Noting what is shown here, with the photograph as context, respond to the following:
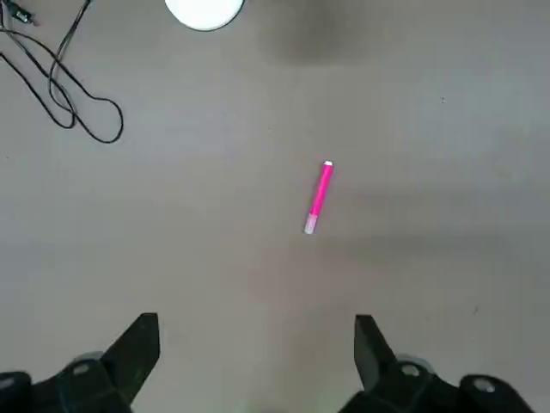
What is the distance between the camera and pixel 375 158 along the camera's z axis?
0.587 meters

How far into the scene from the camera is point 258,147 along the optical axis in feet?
1.941

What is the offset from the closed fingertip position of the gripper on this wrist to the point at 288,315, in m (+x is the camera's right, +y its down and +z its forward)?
(0.031, 0.149, 0.485)

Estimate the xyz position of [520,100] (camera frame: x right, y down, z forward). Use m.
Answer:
(0.416, -0.189, 0.564)

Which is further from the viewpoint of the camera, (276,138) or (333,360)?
(333,360)

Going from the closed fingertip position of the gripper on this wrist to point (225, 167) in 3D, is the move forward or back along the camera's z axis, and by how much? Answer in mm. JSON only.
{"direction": "forward", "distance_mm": 443}

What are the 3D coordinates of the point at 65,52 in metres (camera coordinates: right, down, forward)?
(-0.369, -0.277, 0.578)

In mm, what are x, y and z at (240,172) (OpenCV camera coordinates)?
(-65, -70, 600)

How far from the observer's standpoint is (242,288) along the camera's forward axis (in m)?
0.635

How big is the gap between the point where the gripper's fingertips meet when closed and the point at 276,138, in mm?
467

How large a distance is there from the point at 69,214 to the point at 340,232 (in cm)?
50.9

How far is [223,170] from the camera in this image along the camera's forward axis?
60.1 centimetres

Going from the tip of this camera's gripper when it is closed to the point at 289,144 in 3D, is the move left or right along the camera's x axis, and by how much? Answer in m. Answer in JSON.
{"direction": "right", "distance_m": 0.030}

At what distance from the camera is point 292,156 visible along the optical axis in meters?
0.591

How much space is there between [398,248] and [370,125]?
22.8 cm

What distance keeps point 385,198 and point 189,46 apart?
0.432 metres

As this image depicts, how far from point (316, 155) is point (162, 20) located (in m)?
0.349

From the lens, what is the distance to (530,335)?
2.076 ft

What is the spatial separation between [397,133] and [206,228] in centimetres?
38.1

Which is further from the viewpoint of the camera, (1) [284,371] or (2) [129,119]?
(1) [284,371]

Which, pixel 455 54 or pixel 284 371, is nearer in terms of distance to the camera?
pixel 455 54

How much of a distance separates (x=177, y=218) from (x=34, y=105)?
32.5 cm

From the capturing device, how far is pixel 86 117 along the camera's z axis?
59.4 cm

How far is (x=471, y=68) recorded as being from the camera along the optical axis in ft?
1.830

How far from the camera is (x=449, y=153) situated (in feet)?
1.909
